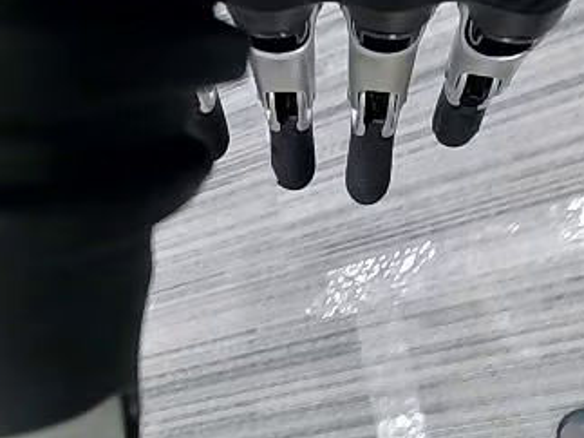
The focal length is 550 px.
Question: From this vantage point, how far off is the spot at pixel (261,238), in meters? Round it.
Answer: Around 0.65 m

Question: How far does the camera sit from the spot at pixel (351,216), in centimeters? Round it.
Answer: Around 60 cm

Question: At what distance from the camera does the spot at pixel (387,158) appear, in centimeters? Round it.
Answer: Around 17 cm

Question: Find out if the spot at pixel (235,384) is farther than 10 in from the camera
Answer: Yep

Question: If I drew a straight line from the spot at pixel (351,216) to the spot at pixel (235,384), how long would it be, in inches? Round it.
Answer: Around 9 in

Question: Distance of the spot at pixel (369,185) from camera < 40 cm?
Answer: Yep

